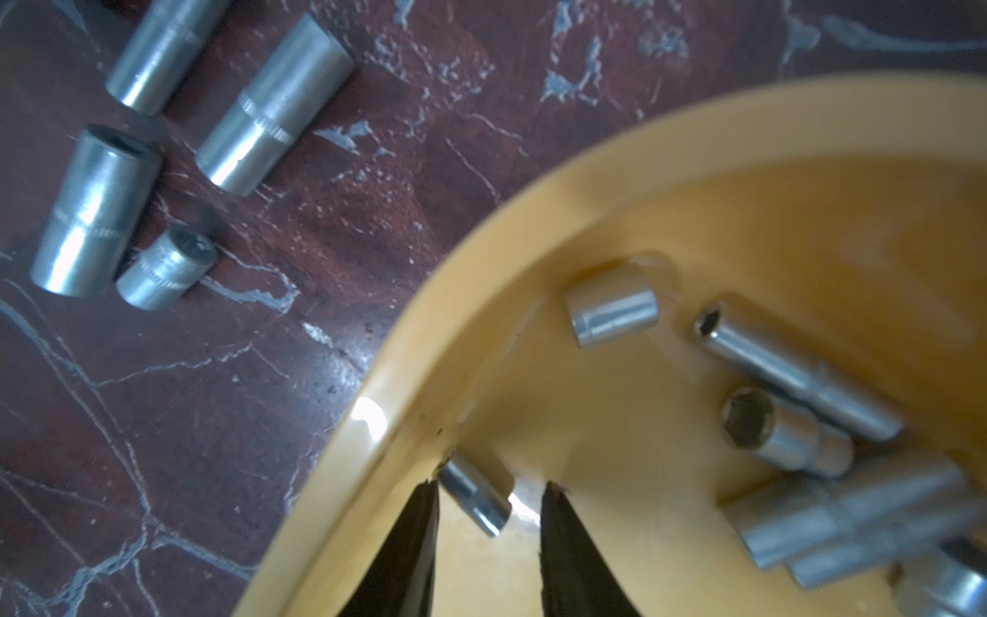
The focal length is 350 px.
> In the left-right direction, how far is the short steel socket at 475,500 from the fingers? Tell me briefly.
Approximately 4 millimetres left.
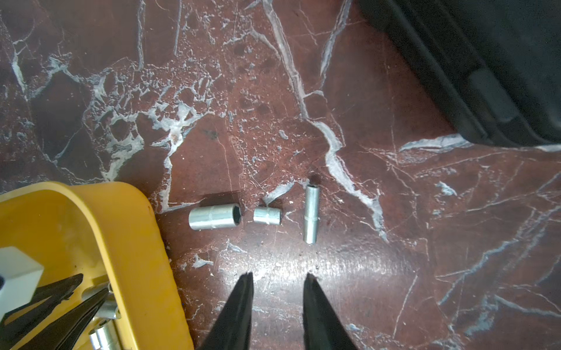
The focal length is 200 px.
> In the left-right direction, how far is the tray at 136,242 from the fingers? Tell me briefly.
Approximately 127 millimetres left.
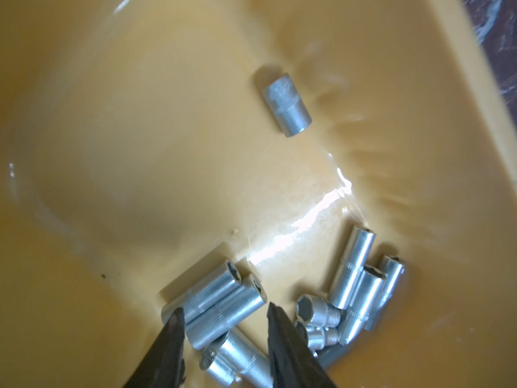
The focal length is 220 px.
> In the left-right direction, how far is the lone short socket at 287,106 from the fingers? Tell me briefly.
Approximately 27 millimetres right.
